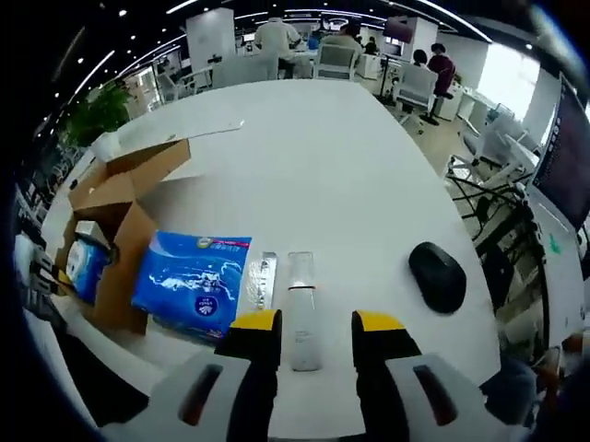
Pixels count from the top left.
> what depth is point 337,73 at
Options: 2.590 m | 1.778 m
1.778 m
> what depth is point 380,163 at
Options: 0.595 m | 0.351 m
0.351 m
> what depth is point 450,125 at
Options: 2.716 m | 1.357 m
2.716 m
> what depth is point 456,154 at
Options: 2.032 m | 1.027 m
2.032 m
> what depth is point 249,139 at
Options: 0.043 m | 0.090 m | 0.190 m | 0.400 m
0.400 m
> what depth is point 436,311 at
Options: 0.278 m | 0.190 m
0.190 m
